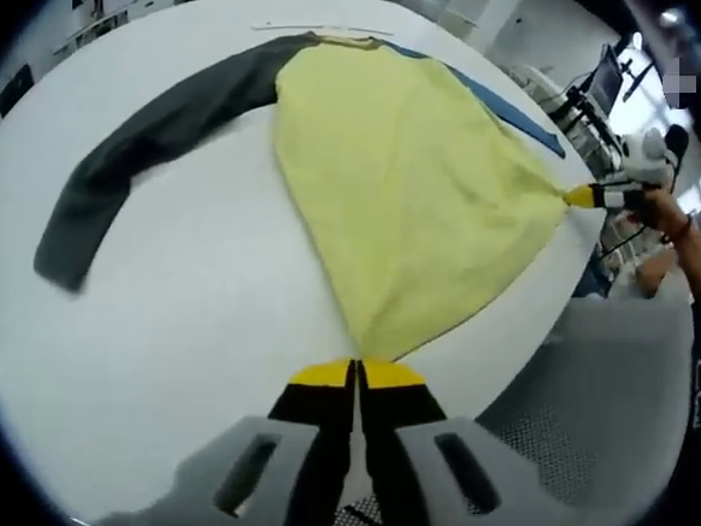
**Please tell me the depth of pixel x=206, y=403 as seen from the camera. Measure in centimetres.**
Around 10.8 cm.

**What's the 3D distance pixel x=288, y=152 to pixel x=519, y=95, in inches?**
Around 27.0 in.

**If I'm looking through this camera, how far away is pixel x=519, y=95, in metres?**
Around 0.460 m.

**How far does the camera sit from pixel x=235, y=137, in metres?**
Around 0.175 m.

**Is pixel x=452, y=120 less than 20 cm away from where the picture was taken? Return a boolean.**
False

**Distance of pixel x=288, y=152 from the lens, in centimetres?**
Around 17.9 cm.

